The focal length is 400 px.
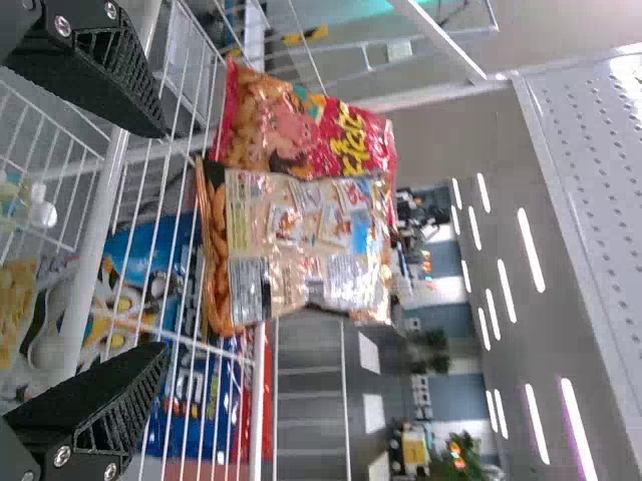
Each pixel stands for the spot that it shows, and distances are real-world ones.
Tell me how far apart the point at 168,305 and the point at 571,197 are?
18.02 inches

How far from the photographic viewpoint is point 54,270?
43.6 cm

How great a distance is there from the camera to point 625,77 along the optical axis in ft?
1.567

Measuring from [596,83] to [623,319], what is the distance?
11.65 inches

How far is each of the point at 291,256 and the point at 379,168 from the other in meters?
0.201

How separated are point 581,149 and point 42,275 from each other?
62.5 centimetres

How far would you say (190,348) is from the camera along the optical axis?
1.351 ft

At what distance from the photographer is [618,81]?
478 millimetres

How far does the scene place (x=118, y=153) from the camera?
0.278m

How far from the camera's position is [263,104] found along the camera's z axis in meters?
0.456

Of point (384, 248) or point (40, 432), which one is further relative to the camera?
point (384, 248)

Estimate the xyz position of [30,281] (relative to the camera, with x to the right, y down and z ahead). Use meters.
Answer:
(-0.323, 0.047, 0.429)

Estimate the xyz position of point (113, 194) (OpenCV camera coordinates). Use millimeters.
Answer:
(-144, -30, 267)

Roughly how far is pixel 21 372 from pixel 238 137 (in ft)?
1.048

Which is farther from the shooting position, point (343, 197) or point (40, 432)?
point (343, 197)

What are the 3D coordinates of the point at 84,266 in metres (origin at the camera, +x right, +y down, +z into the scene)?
(-0.145, 0.017, 0.237)

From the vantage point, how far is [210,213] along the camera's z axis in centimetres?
37.0

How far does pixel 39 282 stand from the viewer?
427 millimetres

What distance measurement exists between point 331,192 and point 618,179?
315 millimetres

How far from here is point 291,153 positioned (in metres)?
0.445
